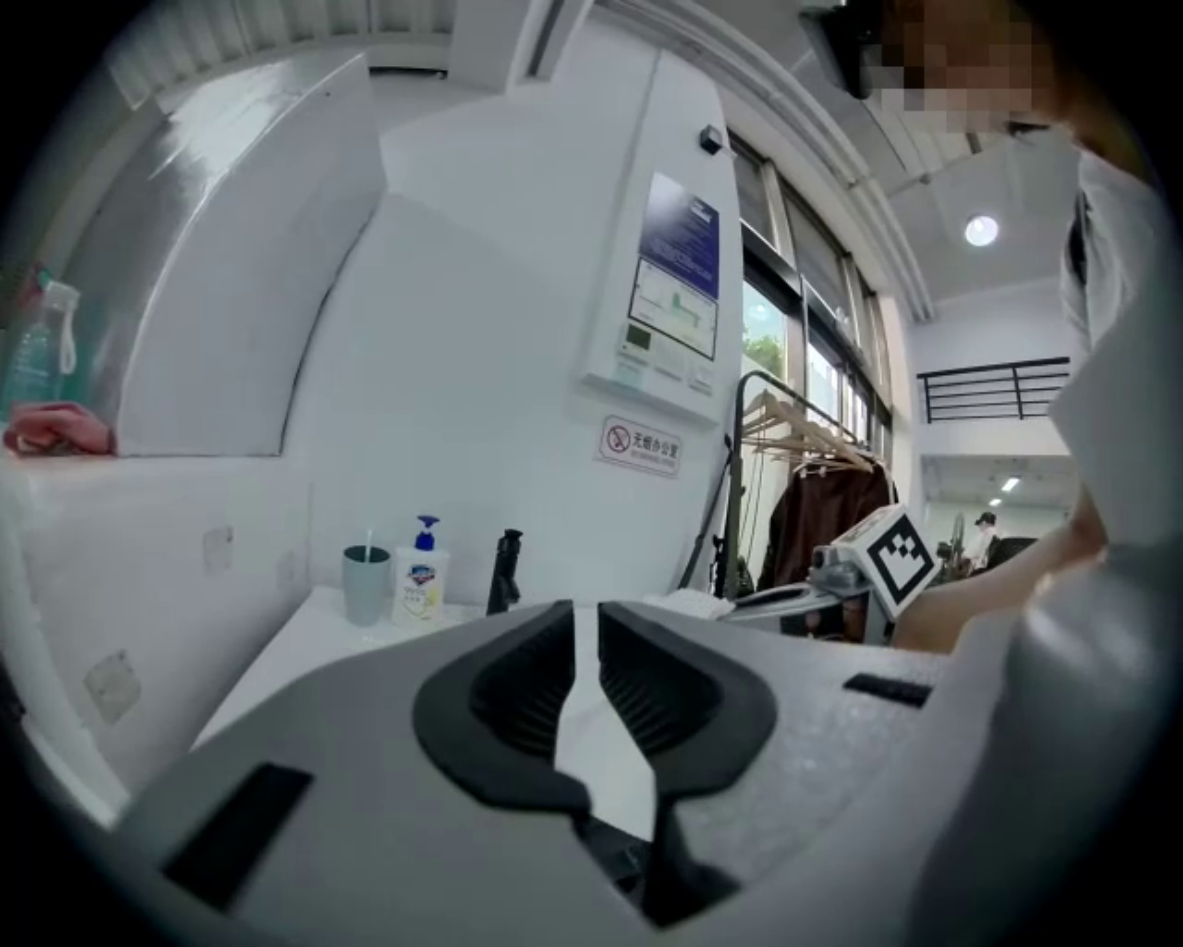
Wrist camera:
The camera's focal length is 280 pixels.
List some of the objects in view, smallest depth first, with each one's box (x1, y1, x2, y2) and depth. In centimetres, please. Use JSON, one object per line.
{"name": "white soap pump bottle", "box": [392, 514, 451, 627], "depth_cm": 40.7}
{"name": "black faucet", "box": [486, 529, 523, 616], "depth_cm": 41.9}
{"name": "metal clothes rack", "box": [713, 370, 848, 599], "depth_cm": 66.9}
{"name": "no smoking sign", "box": [599, 416, 682, 477], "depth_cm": 69.9}
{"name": "brown jacket", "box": [758, 464, 893, 590], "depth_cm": 105.8}

